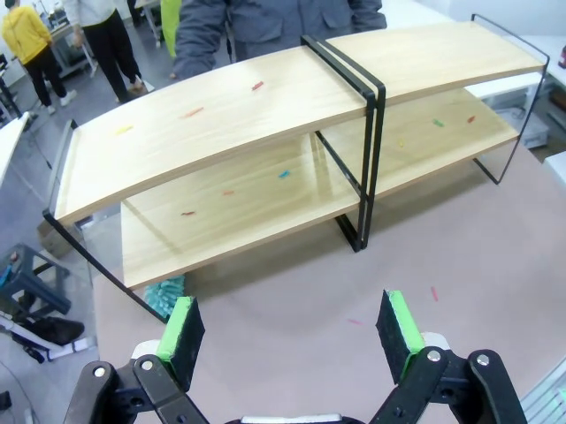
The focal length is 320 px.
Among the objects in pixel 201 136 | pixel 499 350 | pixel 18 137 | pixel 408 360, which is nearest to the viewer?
pixel 408 360

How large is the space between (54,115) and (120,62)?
1.614 meters

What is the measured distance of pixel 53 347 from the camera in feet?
4.509

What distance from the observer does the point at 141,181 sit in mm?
331

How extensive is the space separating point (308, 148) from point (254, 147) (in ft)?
0.842

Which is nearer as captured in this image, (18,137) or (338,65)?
(338,65)

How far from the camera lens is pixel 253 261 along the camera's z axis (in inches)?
25.19

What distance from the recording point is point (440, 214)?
644mm

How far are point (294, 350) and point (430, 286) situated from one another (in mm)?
280

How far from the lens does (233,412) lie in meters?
0.473

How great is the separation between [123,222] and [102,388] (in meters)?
0.524

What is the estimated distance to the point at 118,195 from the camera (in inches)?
13.04

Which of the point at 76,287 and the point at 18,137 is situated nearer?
the point at 18,137

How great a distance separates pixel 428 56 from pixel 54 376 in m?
2.124

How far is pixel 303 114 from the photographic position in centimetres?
35.5

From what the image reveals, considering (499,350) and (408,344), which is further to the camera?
(499,350)

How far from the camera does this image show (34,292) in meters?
1.380

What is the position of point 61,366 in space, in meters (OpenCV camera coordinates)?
(-1.258, 0.850, 1.369)

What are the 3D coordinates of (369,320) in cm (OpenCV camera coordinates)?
(15.4, 18.5, 53.9)

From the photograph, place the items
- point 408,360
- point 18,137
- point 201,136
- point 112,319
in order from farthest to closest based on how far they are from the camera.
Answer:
point 18,137 > point 112,319 > point 201,136 > point 408,360

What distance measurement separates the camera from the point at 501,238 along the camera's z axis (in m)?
0.586

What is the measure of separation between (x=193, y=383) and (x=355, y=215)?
46.6 centimetres

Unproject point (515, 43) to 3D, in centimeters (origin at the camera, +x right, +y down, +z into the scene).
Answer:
(45.7, -34.1, 44.3)
